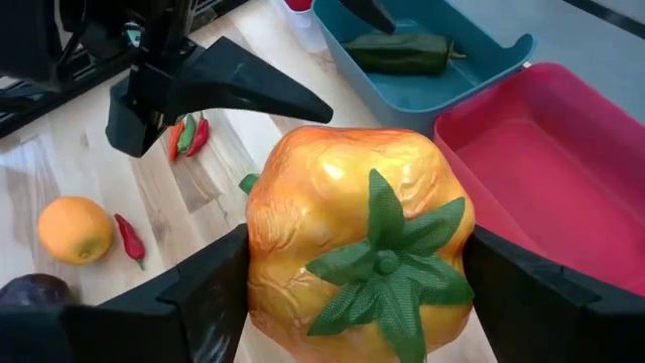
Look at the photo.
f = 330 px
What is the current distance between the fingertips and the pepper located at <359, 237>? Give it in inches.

Close to 1.0 inches.

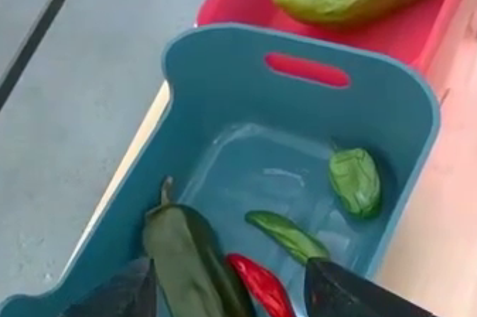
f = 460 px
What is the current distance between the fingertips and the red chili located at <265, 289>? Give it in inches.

Close to 5.6 inches.

